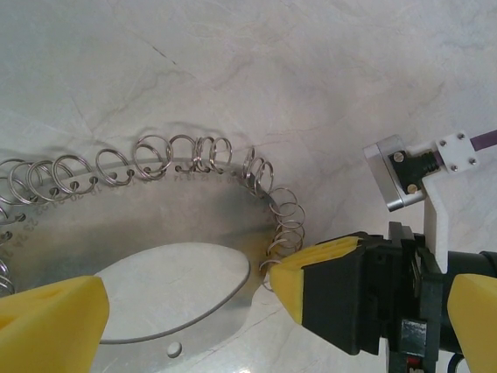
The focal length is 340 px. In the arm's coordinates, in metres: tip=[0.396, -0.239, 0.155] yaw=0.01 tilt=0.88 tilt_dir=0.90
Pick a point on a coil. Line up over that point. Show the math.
Coil: at (28, 178)
Where the gripper would land: (138, 260)
Error right in the image ≈ -0.057 m
Error up in the image ≈ 0.044 m
Image right, in the arm's axes = (cos(yaw), sin(yaw)) = (cos(0.01), sin(0.01)) = (1.000, 0.010)
Image up, in the arm's axes = (-sin(yaw), cos(yaw)) = (-0.010, 1.000)
Move = error right · image right + error up · image up = -0.057 · (1.000, 0.010) + 0.044 · (-0.010, 1.000) = (-0.057, 0.043) m
Goal = tip + move = (0.396, -0.239) + (-0.057, 0.043) = (0.339, -0.196) m
Length of the move = √((-0.057)² + 0.043²) = 0.071 m
Already lined up (within 0.02 m)? 0.071 ≥ 0.02, so no
